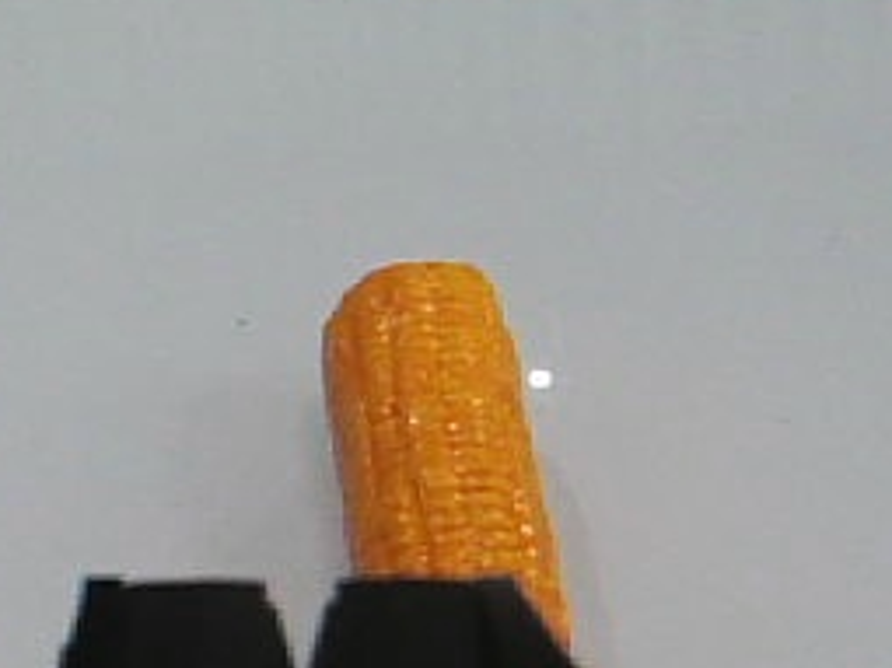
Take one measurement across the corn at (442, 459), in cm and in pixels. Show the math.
Physical size ≈ 3.9 cm
Edges: (341, 478), (534, 443)
Apparent size = √((534 - 341)² + (478 - 443)²) = 196 px
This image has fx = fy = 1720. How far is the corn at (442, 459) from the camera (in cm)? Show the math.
Distance = focal length · physical size / apparent size = 1720 · 3.9 / 196 = 34.2 cm
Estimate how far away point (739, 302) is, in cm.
44.6
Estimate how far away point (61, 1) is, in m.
0.67
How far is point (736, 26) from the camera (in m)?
0.59
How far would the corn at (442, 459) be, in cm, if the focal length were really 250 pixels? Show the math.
Distance = focal length · physical size / apparent size = 250 · 3.9 / 196 = 5.0 cm
